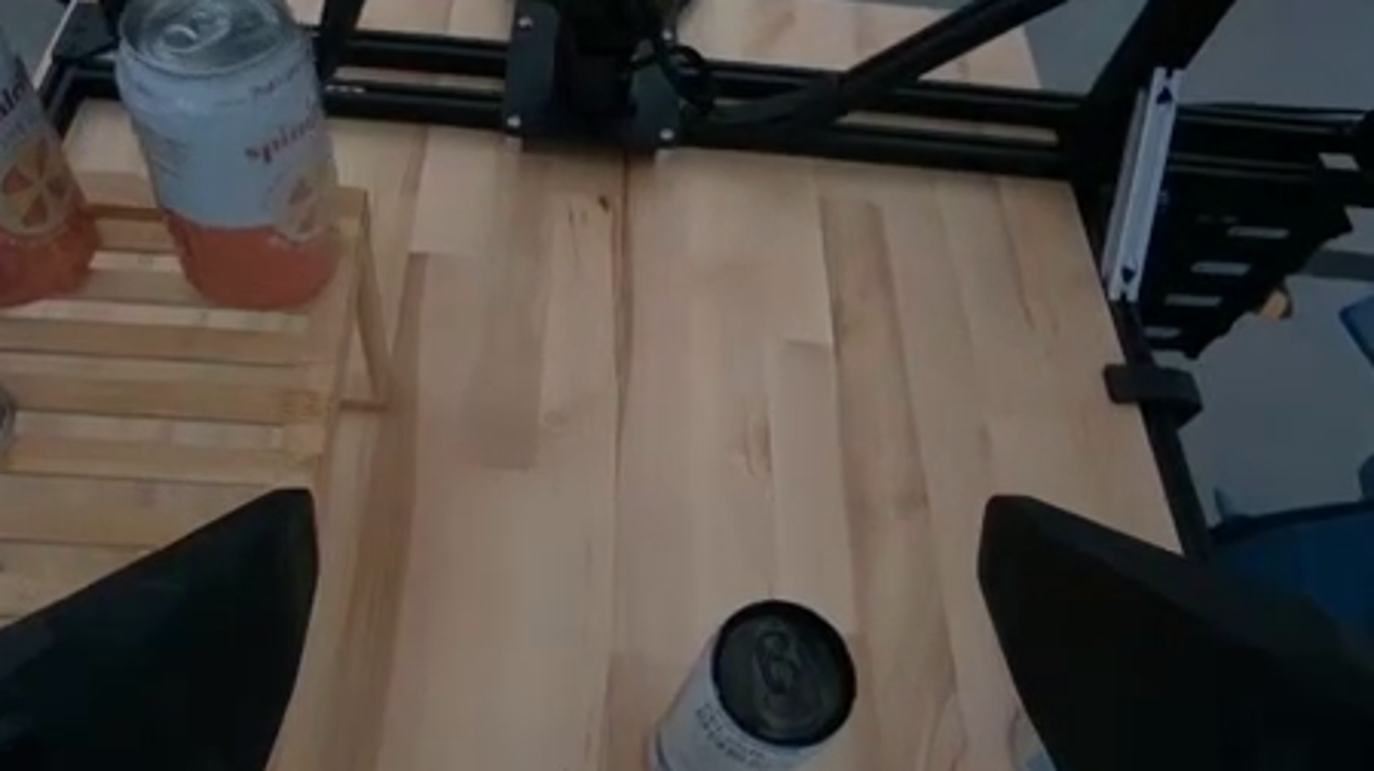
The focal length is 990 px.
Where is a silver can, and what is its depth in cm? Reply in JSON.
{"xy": [757, 714], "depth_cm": 35.2}
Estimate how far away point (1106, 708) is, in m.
0.087
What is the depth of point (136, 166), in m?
0.664
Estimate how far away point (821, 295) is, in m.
0.660
